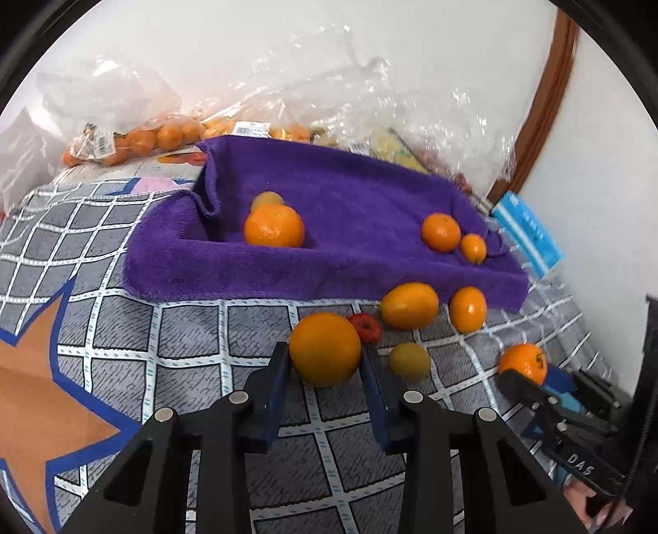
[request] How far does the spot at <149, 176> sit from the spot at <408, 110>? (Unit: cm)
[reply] Approximately 36.9 cm
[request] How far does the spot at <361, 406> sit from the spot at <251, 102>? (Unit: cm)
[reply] Approximately 38.0 cm
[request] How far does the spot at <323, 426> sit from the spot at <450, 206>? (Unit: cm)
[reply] Approximately 33.3 cm
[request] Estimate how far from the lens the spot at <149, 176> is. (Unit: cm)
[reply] Approximately 21.2 cm
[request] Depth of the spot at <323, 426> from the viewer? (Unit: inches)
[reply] Approximately 4.3 in
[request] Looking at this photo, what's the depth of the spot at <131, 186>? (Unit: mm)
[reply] Approximately 190 mm
